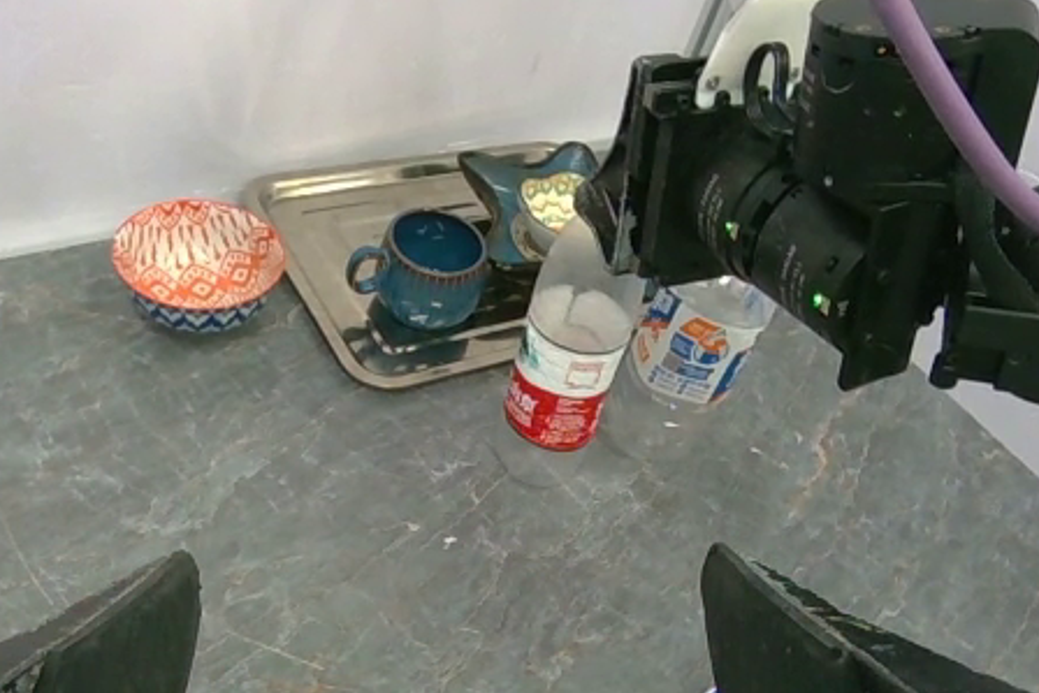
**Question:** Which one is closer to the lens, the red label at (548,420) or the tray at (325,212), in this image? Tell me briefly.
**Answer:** The red label, it seems.

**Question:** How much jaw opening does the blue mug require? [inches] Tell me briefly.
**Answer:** roughly 3 in

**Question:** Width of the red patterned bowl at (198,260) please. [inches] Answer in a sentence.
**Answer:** I'd put it at 4 in.

